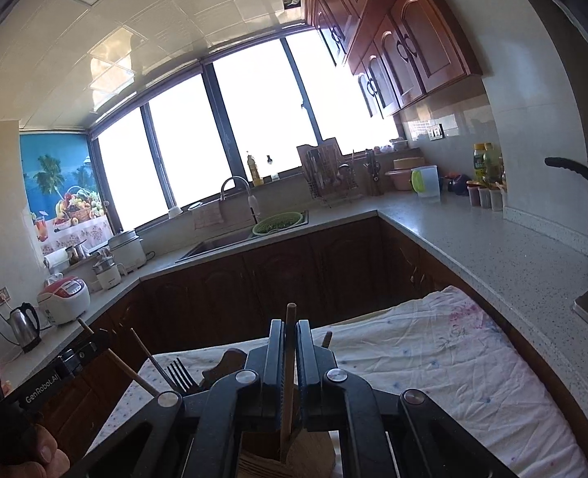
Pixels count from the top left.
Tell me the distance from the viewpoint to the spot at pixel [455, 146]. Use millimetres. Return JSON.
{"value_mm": 1091}

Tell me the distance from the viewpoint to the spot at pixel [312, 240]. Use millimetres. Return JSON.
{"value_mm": 1240}

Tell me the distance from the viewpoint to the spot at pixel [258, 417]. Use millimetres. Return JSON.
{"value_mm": 62}

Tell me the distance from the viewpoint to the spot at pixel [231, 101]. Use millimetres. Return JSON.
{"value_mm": 1763}

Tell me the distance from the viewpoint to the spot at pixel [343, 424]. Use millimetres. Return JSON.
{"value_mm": 61}

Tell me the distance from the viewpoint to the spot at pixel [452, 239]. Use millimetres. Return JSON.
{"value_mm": 596}

